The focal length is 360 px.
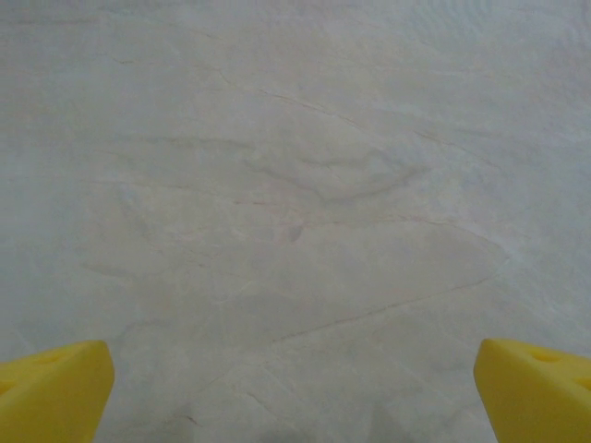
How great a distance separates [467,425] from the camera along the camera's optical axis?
0.133 m

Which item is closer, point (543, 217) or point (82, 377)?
point (82, 377)

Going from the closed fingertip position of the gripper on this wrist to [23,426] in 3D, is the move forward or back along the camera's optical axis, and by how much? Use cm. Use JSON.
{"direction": "back", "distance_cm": 2.8}

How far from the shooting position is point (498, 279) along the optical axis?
16.6cm

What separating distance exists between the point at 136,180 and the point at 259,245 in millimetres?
77

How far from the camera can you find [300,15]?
0.293m

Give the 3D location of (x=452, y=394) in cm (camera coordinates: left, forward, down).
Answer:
(-6.2, 13.8, 6.6)

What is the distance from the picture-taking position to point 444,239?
0.582ft

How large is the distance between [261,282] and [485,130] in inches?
6.65

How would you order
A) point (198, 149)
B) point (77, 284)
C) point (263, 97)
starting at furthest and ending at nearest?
point (263, 97) > point (198, 149) > point (77, 284)

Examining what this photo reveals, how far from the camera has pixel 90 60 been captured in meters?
0.250

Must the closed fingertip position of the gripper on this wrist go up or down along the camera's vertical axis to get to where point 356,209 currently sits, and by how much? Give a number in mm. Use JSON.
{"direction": "up", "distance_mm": 42}

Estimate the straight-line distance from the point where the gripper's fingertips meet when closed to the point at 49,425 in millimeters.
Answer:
53

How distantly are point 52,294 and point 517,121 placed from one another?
0.903 feet

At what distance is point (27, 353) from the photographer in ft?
0.463

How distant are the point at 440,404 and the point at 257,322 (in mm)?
77

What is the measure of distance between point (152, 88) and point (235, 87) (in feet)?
0.175

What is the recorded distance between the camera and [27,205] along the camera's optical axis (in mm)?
180

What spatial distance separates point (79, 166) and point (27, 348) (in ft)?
0.319

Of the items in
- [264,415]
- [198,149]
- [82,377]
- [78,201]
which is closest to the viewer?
[82,377]

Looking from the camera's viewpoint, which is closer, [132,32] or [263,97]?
[263,97]

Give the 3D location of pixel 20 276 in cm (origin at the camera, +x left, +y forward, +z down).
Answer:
(11.9, 15.9, 2.4)

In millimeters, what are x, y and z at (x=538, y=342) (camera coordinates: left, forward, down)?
(-104, 150, 50)

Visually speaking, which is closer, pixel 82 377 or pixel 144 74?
pixel 82 377

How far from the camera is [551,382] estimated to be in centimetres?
6.8

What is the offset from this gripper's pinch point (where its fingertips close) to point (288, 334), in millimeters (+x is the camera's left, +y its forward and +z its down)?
(1, 56, 11)

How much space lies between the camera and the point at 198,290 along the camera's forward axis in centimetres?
15.8
